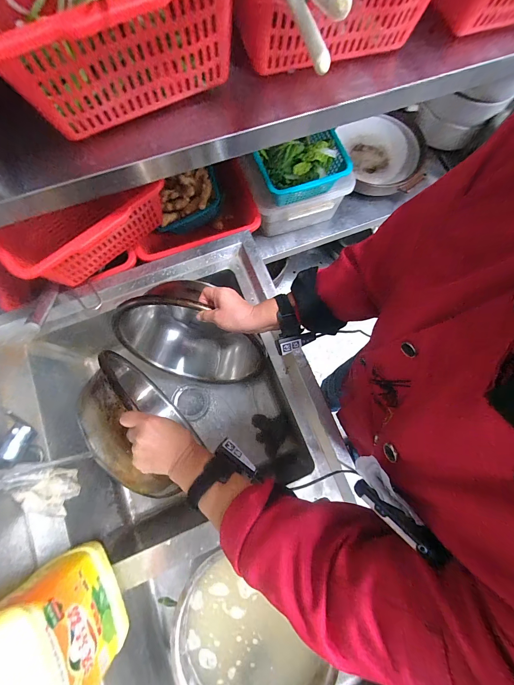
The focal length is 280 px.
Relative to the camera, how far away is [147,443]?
385 millimetres

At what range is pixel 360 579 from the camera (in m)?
0.227

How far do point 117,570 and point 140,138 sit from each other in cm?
78.6

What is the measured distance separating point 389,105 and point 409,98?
0.041 metres

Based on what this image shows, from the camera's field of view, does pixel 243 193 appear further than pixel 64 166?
Yes

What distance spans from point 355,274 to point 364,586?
0.347 m

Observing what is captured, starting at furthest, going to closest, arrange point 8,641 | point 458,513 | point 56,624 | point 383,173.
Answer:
1. point 383,173
2. point 56,624
3. point 8,641
4. point 458,513

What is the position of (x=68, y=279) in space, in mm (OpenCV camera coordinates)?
(-415, -139, 609)

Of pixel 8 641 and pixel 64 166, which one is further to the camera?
pixel 64 166

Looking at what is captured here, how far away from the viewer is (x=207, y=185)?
767 millimetres

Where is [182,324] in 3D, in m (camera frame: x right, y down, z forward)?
(-0.209, -0.052, 0.773)

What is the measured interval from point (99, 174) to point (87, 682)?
2.442ft

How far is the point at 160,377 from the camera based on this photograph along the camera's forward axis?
0.854m

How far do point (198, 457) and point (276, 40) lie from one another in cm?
61.8

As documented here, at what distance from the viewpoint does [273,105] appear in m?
0.492

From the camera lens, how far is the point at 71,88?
35.7cm

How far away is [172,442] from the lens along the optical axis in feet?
1.304

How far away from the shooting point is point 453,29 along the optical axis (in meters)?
0.472

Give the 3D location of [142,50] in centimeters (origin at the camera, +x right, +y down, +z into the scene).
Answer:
(-14.8, -37.9, 35.7)

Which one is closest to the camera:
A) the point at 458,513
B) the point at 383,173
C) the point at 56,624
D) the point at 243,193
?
the point at 458,513

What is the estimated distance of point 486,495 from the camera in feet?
0.588

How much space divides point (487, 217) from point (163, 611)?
3.454 feet

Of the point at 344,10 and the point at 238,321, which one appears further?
the point at 238,321
